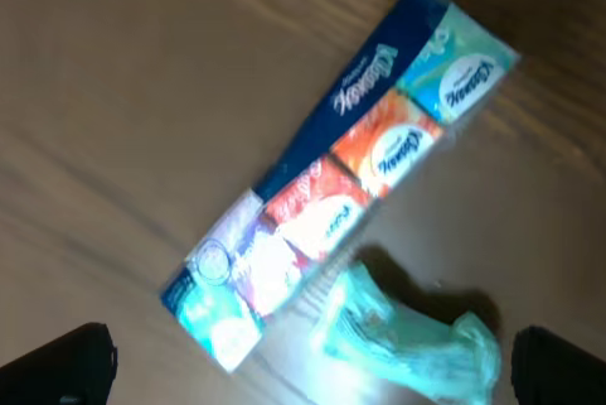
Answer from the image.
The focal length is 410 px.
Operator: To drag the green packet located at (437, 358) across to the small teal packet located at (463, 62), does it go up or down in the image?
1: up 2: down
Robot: 1
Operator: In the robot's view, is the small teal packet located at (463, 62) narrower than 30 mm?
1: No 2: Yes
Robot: 1
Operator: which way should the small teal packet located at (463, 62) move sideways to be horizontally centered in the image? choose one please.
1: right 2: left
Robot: 2
